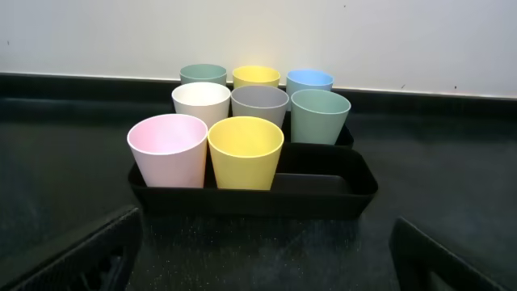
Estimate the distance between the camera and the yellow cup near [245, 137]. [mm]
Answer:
293 mm
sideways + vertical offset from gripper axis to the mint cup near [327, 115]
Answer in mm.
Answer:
right 75 mm / down 34 mm
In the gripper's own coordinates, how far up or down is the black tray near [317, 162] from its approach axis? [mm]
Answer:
down 92 mm
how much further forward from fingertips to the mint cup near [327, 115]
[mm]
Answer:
233 mm
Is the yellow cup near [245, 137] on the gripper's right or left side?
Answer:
left
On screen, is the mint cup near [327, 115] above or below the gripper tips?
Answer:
above
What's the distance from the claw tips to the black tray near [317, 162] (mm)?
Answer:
248 mm
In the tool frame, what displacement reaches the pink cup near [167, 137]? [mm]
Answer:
left 106 mm / down 46 mm / forward 186 mm
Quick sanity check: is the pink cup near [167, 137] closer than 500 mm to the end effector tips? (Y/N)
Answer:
Y
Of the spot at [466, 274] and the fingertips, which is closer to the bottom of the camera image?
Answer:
the spot at [466, 274]
